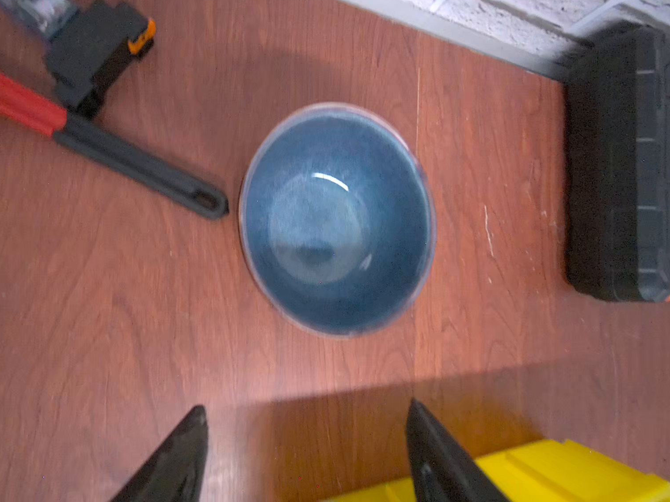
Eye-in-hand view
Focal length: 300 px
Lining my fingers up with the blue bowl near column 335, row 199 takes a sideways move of 0.025 meters to the right.
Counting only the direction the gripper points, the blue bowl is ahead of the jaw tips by 0.181 meters.
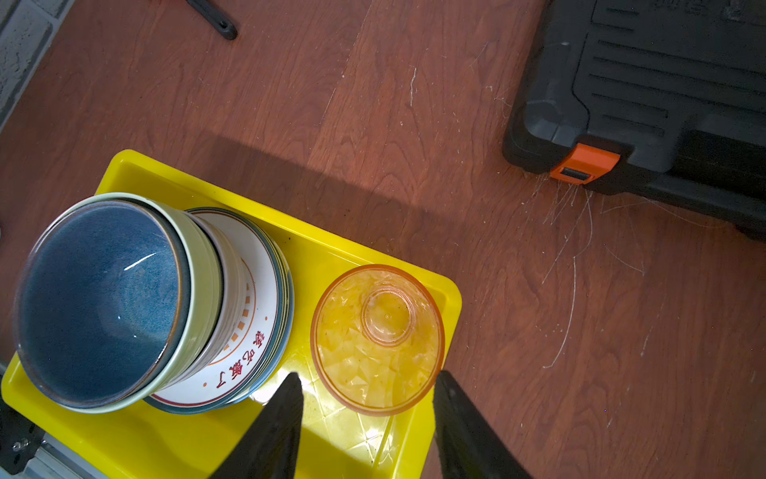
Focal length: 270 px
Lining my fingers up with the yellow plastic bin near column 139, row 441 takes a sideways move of 0.206 meters to the left.
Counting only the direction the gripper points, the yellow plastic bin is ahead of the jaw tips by 0.079 meters.
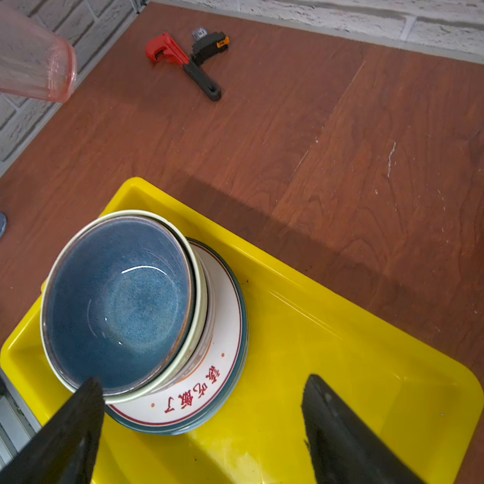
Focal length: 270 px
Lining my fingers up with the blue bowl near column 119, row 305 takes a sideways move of 0.085 meters to the left.
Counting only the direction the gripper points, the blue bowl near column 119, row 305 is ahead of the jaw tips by 0.167 meters.
